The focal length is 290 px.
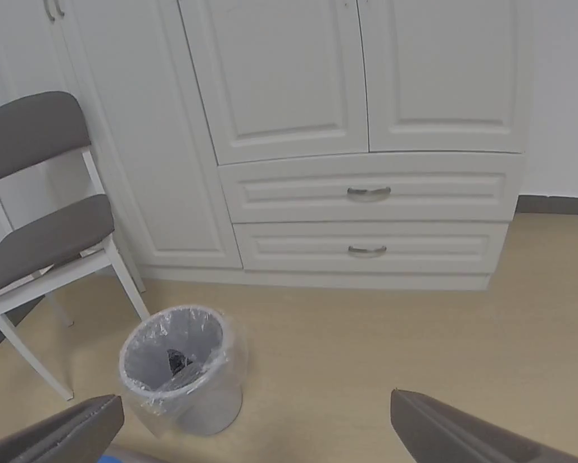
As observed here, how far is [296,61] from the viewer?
24.22 inches

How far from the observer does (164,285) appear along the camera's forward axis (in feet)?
3.518

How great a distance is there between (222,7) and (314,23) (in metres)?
0.212

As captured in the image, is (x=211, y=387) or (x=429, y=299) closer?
(x=211, y=387)

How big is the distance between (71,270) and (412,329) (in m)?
0.893

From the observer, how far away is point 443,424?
66 mm

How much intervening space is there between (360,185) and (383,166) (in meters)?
0.074

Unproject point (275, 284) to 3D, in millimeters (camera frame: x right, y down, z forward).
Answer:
(-45, 181, 991)

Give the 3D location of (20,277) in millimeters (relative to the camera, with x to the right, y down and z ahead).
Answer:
(-567, 90, 457)

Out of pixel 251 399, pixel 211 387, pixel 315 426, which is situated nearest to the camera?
pixel 211 387

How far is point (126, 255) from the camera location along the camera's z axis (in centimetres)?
96.2

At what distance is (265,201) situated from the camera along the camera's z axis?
2.677ft

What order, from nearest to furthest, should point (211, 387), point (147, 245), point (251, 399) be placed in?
1. point (211, 387)
2. point (251, 399)
3. point (147, 245)

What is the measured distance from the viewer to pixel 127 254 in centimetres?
96.2

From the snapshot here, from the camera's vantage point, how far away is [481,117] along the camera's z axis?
0.598 meters

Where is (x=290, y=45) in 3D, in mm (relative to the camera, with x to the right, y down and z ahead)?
(14, -416, 598)

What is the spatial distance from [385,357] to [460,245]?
1.225ft

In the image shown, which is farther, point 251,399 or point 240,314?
point 240,314

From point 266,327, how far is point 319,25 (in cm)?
79.5

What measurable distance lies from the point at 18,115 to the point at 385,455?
128.1 cm

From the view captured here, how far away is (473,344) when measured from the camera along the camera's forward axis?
0.694 m

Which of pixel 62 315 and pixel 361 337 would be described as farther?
pixel 62 315

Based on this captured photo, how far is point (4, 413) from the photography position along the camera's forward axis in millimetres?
547
